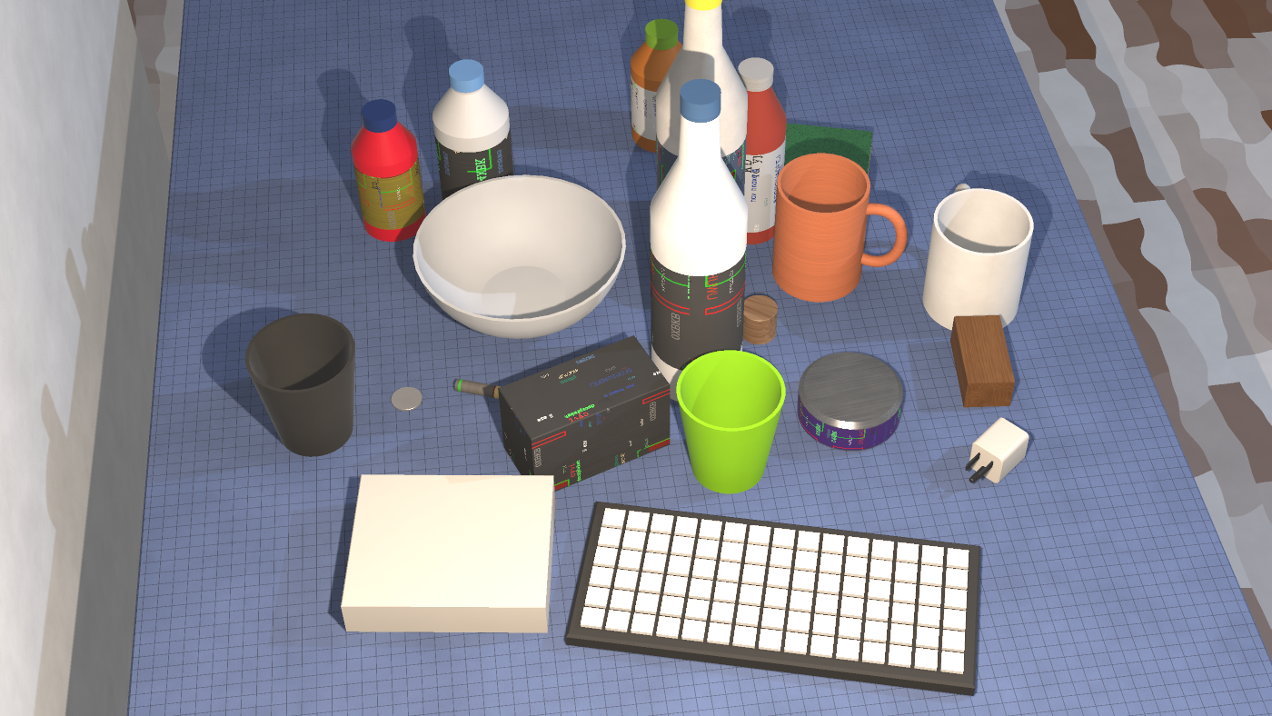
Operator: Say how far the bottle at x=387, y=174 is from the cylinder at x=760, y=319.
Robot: 0.4 metres
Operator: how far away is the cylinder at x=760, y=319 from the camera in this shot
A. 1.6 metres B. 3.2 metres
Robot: A
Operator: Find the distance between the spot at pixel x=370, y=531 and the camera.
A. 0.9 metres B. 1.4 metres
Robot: B
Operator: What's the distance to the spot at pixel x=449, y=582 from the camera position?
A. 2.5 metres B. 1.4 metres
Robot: B
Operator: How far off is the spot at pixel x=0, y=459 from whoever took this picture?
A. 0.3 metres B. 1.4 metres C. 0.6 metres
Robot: B
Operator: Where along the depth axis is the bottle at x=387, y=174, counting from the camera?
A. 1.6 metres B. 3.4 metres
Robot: A
